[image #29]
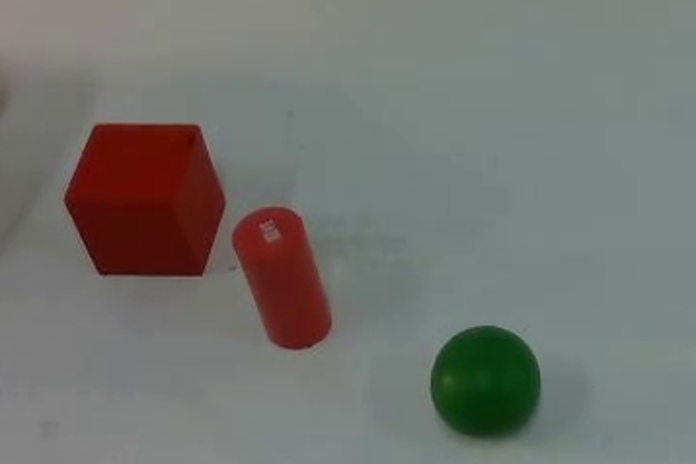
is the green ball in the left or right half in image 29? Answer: right
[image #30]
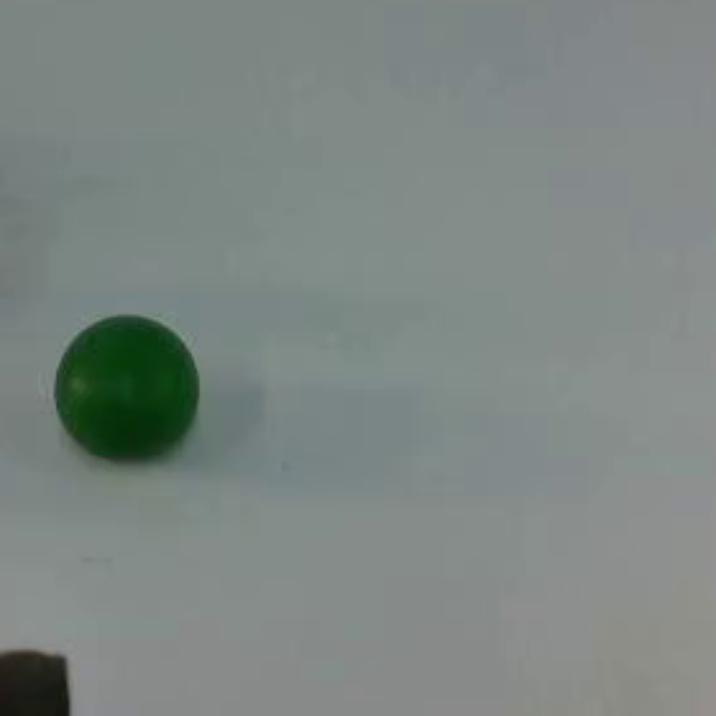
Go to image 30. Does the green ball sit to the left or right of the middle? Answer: left
